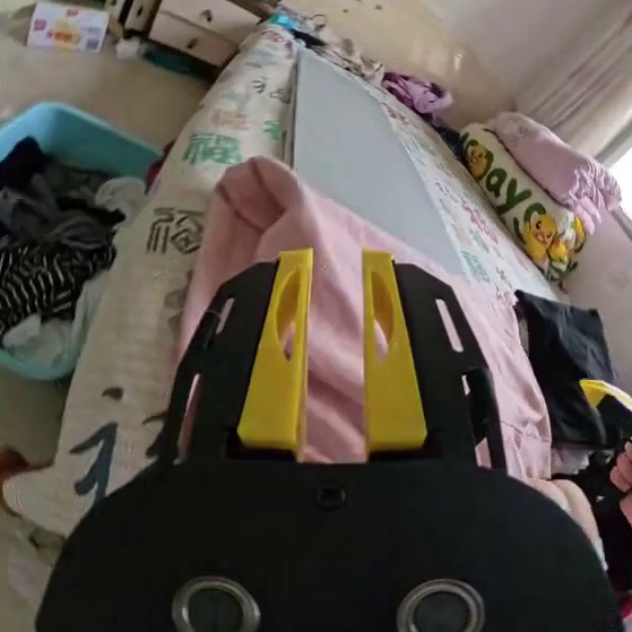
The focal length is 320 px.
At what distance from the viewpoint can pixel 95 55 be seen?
0.985 meters

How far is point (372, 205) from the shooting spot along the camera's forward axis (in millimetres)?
574

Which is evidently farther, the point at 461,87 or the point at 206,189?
the point at 461,87

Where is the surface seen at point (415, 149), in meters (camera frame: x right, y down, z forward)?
(0.405, -0.664, 1.126)

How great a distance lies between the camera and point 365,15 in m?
1.374

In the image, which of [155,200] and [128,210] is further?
[128,210]

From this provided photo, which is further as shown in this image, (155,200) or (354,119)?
(354,119)

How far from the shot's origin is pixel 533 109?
66.80 inches

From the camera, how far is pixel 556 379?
1.962 feet

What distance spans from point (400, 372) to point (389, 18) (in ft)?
7.696

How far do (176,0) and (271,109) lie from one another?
1.207 meters

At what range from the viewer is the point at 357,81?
49.68 inches

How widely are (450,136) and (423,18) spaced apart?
0.870 meters

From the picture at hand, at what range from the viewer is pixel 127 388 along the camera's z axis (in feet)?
0.719

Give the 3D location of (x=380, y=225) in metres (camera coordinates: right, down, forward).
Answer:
(0.116, -0.161, 0.549)

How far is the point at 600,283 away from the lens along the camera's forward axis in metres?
1.393

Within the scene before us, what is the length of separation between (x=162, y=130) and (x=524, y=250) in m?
1.783

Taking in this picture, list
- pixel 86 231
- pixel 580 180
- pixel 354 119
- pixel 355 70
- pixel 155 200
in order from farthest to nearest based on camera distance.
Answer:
pixel 355 70 > pixel 580 180 > pixel 354 119 > pixel 86 231 > pixel 155 200

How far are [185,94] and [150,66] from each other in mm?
306

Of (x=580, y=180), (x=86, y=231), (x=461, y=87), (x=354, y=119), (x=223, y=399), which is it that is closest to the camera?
(x=223, y=399)

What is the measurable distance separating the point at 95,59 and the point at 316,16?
1187 millimetres

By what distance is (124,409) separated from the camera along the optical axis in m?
0.210

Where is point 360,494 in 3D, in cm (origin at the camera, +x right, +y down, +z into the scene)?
(0.7, 3.3, 5.4)
